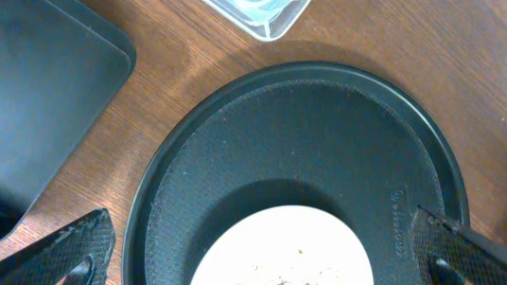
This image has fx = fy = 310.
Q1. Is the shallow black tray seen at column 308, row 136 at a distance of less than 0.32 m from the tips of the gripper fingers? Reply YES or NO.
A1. YES

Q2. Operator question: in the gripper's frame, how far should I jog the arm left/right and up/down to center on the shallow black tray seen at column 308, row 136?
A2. 0.046 m to the right, 0.089 m down

